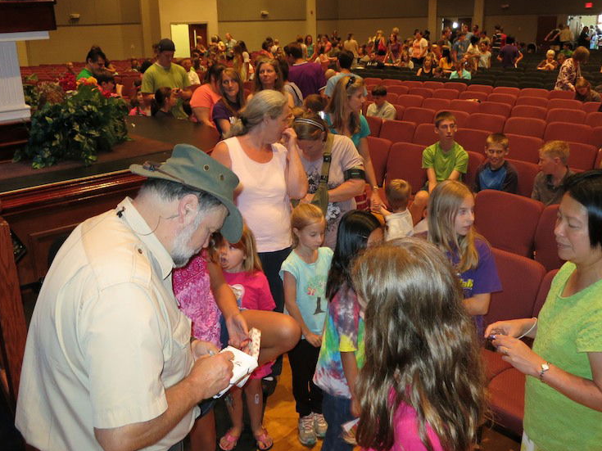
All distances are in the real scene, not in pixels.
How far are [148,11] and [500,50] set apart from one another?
38.7ft

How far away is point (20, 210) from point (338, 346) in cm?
176

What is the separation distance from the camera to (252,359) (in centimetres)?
179

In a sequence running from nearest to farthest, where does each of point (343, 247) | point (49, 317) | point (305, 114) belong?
point (49, 317), point (343, 247), point (305, 114)

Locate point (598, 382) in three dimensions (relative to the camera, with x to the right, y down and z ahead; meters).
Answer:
(0.86, 0.45, 1.67)

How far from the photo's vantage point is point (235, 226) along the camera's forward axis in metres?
1.70

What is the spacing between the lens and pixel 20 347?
2.27 meters

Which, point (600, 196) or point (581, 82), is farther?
point (581, 82)

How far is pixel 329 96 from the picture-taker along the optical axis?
4.59 m

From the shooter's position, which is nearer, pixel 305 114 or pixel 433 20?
pixel 305 114

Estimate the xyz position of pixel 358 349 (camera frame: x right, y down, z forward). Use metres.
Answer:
(0.22, 0.48, 2.22)

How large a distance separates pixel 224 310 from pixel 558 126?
19.3ft

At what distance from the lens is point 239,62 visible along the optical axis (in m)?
7.27

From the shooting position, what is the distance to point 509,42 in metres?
18.3

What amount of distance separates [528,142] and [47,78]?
11.4m

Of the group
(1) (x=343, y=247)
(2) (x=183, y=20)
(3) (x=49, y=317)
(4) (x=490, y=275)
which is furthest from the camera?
(2) (x=183, y=20)

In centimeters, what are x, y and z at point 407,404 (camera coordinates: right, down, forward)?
(27, 45, 146)

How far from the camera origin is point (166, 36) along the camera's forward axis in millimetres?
17962

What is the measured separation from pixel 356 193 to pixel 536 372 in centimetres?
207

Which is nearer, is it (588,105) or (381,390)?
(381,390)

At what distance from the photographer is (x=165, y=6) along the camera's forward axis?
58.4 feet

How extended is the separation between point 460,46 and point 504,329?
51.5 feet

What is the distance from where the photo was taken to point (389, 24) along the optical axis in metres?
24.9
